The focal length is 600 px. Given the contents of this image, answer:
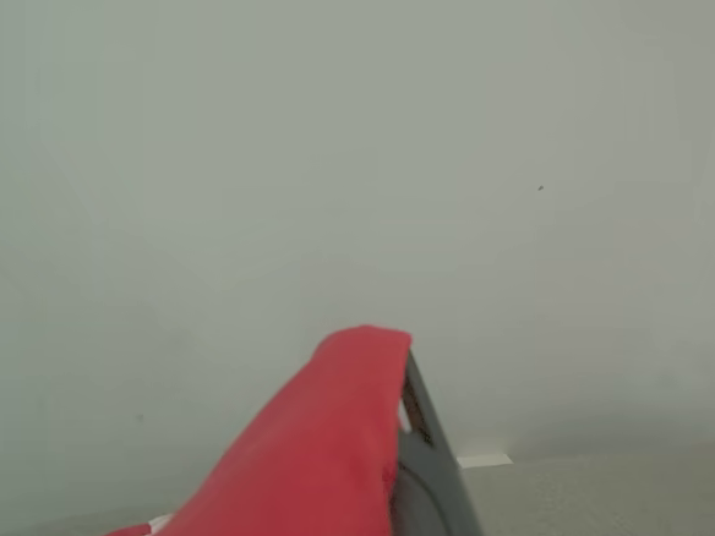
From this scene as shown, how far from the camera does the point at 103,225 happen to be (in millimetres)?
518

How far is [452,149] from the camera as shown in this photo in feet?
1.87

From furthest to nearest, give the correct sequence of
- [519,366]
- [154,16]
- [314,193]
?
[519,366], [314,193], [154,16]

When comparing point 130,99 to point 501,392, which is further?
point 501,392

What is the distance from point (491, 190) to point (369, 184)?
0.13 m

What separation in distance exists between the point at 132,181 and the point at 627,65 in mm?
471

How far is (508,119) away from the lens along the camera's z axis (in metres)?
0.57

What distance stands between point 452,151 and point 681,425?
0.56 meters

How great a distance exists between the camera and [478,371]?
685 millimetres

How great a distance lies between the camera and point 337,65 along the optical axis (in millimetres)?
517

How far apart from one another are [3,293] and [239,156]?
0.23 metres

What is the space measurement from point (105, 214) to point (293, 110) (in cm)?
18.2

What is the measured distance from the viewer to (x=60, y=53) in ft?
1.52

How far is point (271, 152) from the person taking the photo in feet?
1.74

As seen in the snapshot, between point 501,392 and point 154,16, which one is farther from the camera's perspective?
point 501,392

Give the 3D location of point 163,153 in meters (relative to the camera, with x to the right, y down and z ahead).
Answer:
(-0.163, -0.094, 0.508)

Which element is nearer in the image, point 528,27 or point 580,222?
point 528,27

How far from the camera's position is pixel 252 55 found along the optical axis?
498mm

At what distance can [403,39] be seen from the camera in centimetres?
52.2

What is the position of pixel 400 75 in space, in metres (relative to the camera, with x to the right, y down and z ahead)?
(0.037, -0.168, 0.533)

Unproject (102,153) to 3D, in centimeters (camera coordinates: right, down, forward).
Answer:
(-20.8, -9.2, 49.6)

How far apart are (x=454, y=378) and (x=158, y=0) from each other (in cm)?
47.4

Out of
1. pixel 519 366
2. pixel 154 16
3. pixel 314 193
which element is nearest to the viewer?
pixel 154 16
